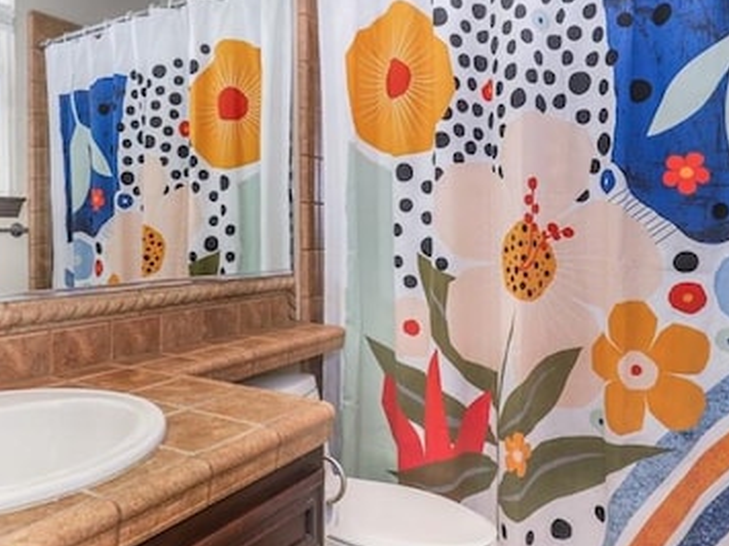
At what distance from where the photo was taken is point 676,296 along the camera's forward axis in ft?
5.09

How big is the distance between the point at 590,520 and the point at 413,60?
49.4 inches

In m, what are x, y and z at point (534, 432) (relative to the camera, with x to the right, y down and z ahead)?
(0.41, 0.39, 1.71)

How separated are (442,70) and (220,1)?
66 cm

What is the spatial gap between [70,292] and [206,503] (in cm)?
65

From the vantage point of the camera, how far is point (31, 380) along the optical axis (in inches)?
44.4

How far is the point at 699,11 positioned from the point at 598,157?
373 millimetres

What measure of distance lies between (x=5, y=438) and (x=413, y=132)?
127cm

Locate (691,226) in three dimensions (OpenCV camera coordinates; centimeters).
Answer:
(71, -11, 153)

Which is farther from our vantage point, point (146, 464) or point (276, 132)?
point (276, 132)

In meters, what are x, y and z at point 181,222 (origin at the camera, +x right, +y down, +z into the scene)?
(-0.50, -0.14, 1.62)

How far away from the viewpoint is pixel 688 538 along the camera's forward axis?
161 centimetres

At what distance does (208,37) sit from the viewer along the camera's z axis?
1666 millimetres

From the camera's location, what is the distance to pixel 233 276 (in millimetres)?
1746

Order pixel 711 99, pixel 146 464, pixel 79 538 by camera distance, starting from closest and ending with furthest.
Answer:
pixel 79 538 < pixel 146 464 < pixel 711 99

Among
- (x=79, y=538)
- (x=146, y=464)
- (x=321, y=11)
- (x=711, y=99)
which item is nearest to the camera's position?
(x=79, y=538)

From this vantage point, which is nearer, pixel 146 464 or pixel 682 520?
pixel 146 464

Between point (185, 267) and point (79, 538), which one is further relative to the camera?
point (185, 267)

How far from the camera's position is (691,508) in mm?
1596

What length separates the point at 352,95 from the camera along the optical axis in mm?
1805

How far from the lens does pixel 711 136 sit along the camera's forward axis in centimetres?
150

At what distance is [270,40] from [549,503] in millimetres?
1466

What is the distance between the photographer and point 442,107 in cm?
172
